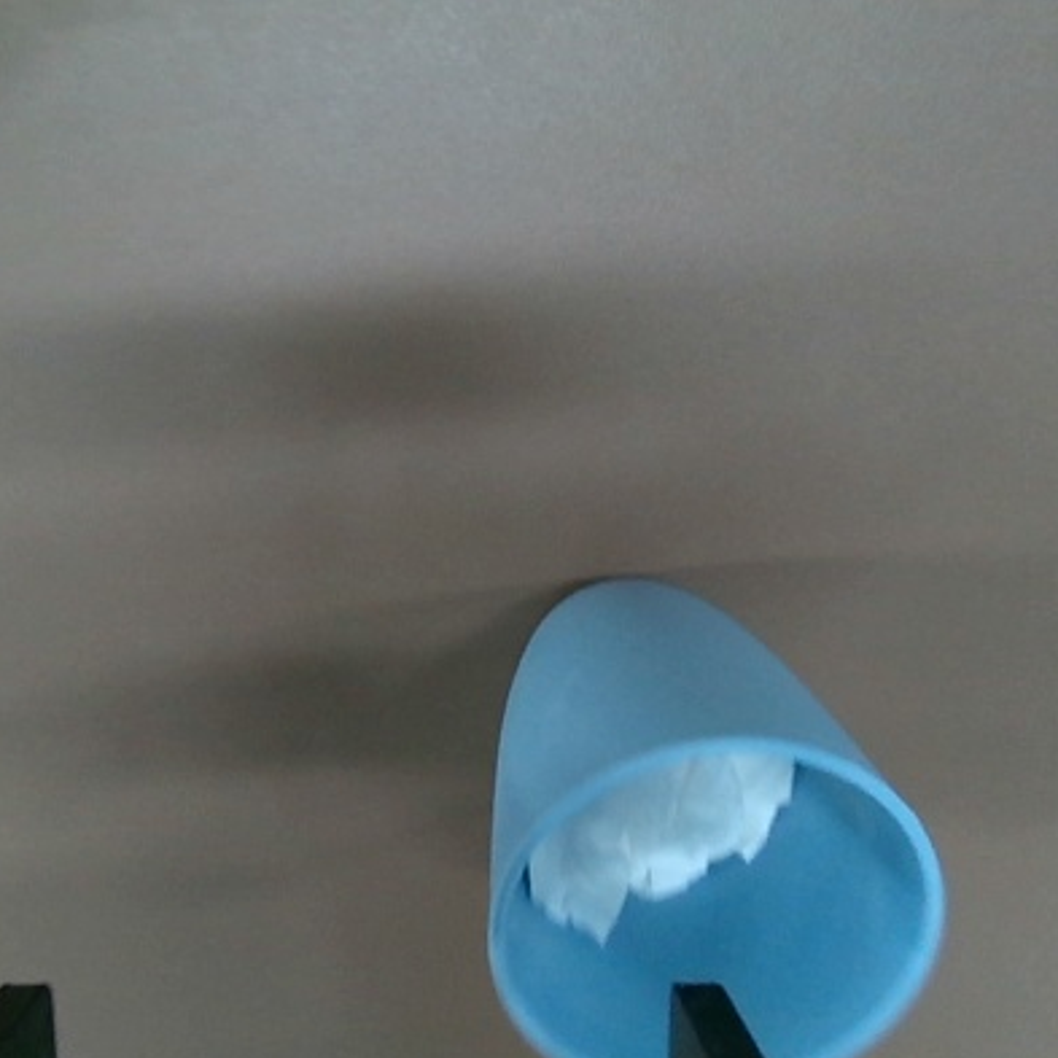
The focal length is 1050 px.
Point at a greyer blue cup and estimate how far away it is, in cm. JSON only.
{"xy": [642, 679], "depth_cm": 20.2}
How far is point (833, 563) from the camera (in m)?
0.264
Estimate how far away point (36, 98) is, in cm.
22.3
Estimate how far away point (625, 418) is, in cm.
25.0
